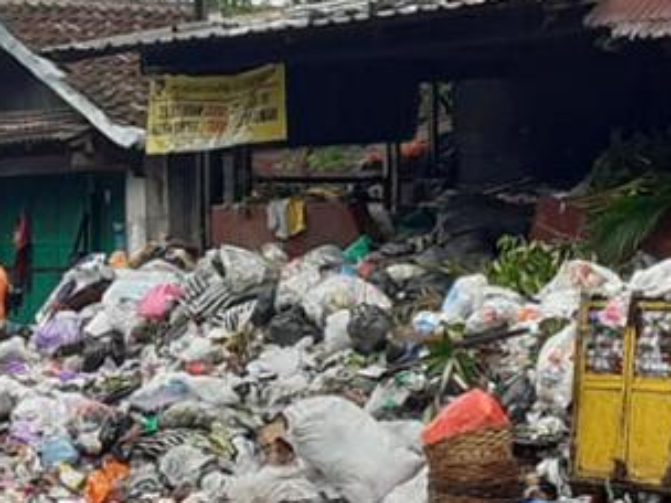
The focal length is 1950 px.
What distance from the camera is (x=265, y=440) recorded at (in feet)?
43.5

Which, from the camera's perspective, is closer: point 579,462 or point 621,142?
point 579,462

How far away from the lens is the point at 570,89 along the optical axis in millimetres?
18716

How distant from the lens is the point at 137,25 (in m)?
25.7

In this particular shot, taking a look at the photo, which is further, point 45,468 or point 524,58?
point 524,58

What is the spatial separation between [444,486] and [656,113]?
302 inches

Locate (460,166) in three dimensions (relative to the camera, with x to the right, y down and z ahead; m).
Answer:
(1.26, -0.86, 19.76)

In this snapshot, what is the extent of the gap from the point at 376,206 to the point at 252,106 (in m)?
1.62

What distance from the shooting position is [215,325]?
55.9 feet

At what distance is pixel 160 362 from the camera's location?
54.2ft

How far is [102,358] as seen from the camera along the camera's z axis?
17418 millimetres

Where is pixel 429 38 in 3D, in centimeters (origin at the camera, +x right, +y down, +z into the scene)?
(82, -186, 1708)

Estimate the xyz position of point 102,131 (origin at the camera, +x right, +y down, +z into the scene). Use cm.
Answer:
(-260, -134, 2172)

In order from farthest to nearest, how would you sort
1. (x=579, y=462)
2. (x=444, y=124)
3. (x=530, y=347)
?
1. (x=444, y=124)
2. (x=530, y=347)
3. (x=579, y=462)

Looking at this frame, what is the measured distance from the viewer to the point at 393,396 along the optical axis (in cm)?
1372

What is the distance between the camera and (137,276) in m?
18.9

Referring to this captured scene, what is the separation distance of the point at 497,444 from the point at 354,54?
7.47 metres

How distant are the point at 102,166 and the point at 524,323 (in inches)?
368

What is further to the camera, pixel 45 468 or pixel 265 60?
pixel 265 60

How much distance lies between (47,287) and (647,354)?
14.9m

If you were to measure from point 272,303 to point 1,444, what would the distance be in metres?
3.06

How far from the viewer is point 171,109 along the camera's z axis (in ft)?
65.5

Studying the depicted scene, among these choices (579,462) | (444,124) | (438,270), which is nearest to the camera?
(579,462)
